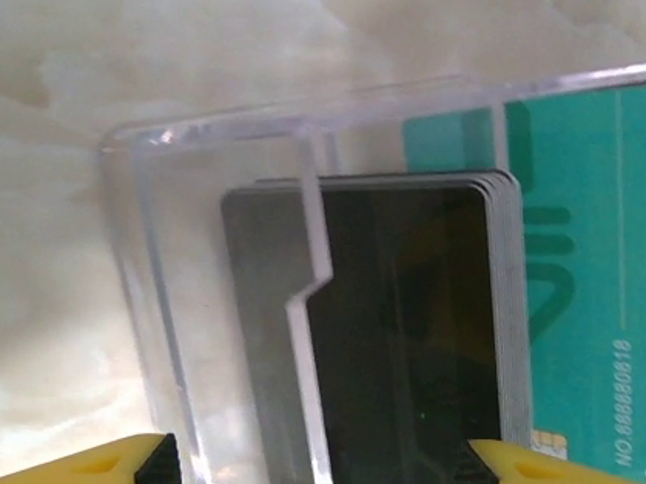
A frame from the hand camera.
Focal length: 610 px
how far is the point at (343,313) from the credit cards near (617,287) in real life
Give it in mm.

51 mm.

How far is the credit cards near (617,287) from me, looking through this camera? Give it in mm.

112 mm.

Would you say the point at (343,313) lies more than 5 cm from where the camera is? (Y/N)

Y.

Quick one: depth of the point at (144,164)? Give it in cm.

11.9 cm.

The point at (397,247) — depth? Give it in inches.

4.0 in.

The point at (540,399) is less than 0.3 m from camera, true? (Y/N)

Y.

